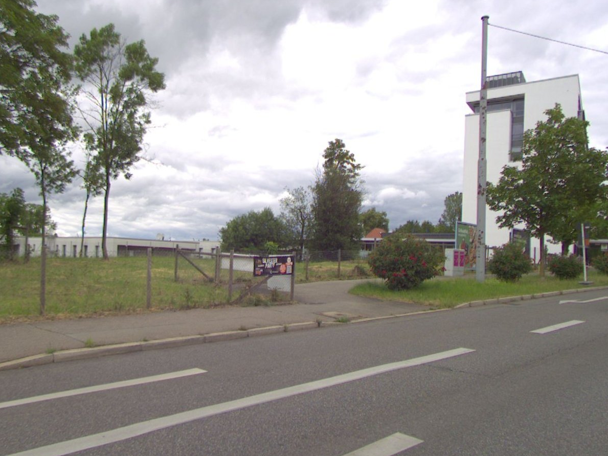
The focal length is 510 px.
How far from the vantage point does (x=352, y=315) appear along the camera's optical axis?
11761 millimetres

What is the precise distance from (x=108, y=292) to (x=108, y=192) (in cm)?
1985

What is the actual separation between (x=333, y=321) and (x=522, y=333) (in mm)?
3583

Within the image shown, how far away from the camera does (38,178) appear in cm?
3541

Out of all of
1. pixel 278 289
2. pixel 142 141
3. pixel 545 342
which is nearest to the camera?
pixel 545 342

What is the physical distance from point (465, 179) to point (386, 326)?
70.7m

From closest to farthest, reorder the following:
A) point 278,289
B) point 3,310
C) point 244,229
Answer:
point 3,310
point 278,289
point 244,229

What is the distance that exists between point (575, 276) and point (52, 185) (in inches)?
1354

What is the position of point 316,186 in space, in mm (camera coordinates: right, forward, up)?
(1301, 59786, 4545)

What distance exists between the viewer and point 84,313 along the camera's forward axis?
9240 mm

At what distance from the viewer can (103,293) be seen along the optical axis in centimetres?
1234

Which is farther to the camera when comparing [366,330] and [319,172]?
[319,172]

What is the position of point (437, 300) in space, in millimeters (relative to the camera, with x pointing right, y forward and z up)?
(3773, 15227, -2031)

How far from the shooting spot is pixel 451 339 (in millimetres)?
9316

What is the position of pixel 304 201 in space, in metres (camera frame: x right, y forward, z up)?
(-0.15, 59.51, 2.93)

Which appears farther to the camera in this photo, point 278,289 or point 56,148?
point 56,148

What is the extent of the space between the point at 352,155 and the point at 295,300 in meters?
52.6

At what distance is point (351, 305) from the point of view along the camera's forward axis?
1388 centimetres

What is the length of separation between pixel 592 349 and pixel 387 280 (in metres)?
9.10

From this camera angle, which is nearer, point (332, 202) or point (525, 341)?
point (525, 341)

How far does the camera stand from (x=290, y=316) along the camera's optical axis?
1093 centimetres

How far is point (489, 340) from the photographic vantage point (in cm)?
927

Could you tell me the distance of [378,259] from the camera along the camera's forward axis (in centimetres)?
1743
